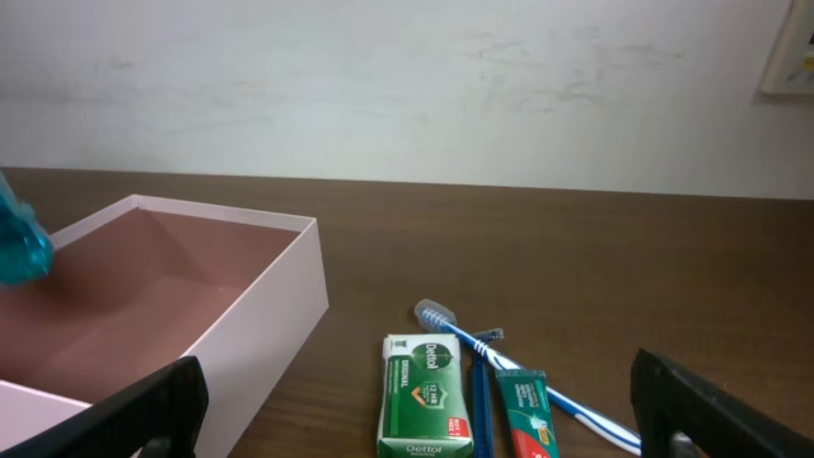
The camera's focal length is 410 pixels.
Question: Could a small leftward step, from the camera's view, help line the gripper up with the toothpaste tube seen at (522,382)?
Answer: no

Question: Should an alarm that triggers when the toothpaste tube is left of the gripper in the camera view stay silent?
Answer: yes

